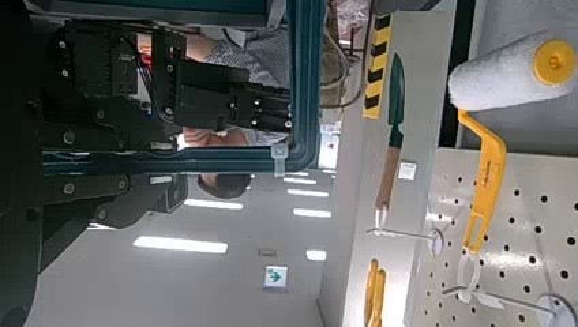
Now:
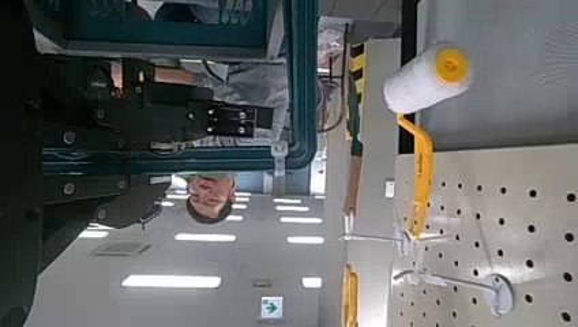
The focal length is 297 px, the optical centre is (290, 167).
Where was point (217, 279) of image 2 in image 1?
[224, 246]
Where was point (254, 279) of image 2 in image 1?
[259, 248]
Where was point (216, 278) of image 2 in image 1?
[222, 244]
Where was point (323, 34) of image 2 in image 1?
[347, 3]
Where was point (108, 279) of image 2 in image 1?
[119, 239]
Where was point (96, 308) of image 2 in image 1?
[108, 265]
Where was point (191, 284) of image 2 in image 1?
[198, 248]
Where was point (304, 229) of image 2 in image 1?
[311, 202]
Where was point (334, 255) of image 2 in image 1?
[341, 231]
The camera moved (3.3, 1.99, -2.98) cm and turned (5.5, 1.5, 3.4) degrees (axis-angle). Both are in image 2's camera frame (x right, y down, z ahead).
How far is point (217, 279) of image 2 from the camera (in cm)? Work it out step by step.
Same point in image 1: (224, 246)
Lens distortion: small
Corrected for the turn = (224, 246) rotated by (-5.5, -1.5, -3.4) degrees = (219, 282)
Shift in y = 282 - 279 = 3 px, too small to triangulate
Estimated depth ~ 386.7 cm
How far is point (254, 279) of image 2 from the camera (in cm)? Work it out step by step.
Same point in image 1: (259, 248)
Lens distortion: small
Corrected for the turn = (259, 248) rotated by (-5.5, -1.5, -3.4) degrees = (256, 282)
Shift in y = 282 - 279 = 3 px, too small to triangulate
Estimated depth ~ 384.0 cm
